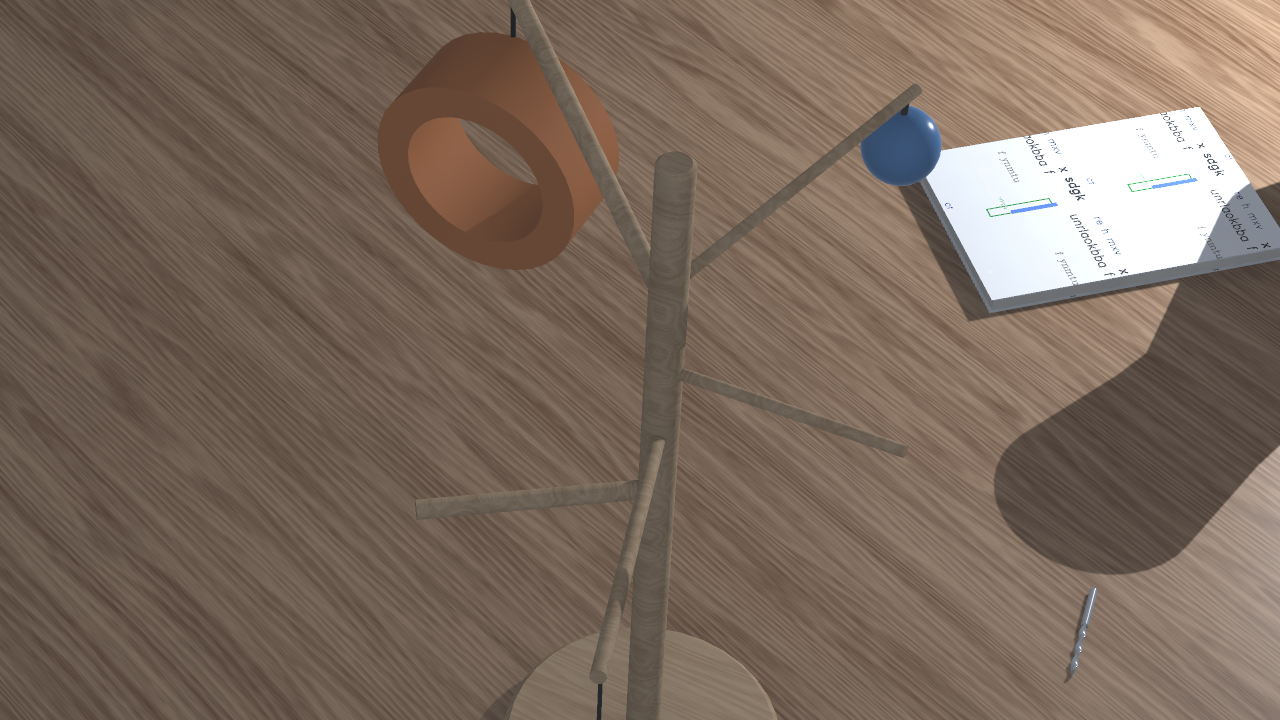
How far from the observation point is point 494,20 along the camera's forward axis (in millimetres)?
1892

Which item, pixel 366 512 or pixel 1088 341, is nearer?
pixel 366 512

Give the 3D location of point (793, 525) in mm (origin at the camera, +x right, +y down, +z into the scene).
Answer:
(92, 100, 1567)

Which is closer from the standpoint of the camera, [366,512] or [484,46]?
[484,46]

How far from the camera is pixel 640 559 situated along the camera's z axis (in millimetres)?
1320

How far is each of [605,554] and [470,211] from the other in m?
0.302

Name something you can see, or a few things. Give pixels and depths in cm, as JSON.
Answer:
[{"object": "ball", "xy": [903, 148], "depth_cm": 126.1}]

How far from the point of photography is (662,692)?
4.791ft

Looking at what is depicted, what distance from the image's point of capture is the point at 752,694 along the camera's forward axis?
146.1cm

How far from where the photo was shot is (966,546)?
1561 millimetres

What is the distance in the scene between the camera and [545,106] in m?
1.254

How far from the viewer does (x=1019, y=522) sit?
5.169 feet

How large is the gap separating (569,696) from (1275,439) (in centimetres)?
49.1

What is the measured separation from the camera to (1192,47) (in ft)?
6.230

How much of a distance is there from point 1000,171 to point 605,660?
76.7 cm

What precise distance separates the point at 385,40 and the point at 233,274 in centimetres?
25.8

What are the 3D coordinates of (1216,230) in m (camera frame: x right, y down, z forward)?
(0.387, -0.087, 1.745)

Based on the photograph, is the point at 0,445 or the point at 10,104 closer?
the point at 0,445
